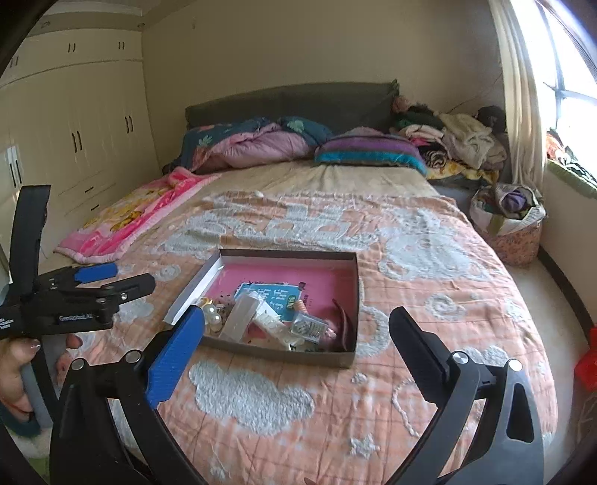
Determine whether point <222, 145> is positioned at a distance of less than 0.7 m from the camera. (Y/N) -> N
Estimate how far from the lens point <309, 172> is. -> That's 1114 mm.
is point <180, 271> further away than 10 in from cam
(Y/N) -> Y
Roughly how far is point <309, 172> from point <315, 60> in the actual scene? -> approx 1552 mm
